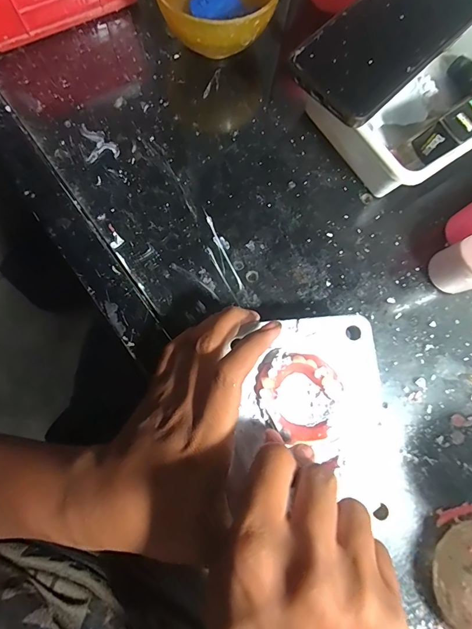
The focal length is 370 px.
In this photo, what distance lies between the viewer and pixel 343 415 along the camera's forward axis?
25.7cm

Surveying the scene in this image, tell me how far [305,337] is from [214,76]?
266 mm

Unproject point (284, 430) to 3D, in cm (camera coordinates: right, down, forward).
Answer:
(3.2, 7.7, 25.3)

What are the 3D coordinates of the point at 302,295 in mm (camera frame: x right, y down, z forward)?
(55, -17, 311)

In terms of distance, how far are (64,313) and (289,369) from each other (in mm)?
915

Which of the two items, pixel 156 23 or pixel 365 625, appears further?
pixel 156 23

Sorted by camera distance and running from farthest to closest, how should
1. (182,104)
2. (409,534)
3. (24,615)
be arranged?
(182,104), (409,534), (24,615)

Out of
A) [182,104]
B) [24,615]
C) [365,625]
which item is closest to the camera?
[365,625]

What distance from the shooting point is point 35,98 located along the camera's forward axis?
0.321 meters

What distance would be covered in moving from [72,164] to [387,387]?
1.080 feet

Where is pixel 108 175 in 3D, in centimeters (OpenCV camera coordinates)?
(-11.5, -12.4, 31.4)

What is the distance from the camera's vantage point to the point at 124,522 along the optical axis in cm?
22.4

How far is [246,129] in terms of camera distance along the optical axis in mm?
332

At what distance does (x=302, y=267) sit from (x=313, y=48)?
169 mm

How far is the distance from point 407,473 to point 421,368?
0.081 meters

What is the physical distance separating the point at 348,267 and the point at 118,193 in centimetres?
21.1

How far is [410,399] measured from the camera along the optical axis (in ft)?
0.992

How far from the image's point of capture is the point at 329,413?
25.8 cm

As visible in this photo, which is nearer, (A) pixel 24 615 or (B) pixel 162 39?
(A) pixel 24 615

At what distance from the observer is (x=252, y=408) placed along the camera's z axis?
0.258 meters

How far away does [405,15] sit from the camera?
276 mm

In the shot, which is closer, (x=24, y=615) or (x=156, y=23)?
(x=24, y=615)

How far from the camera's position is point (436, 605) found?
0.277m
